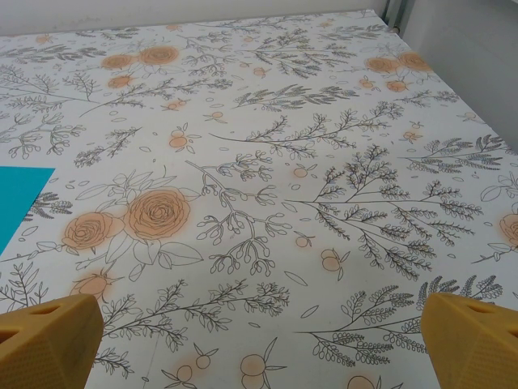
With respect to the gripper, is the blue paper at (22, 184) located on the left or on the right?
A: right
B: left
B: left
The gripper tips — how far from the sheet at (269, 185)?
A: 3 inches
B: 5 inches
B: 5 inches
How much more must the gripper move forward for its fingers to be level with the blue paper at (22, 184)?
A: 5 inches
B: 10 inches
A: 5 inches
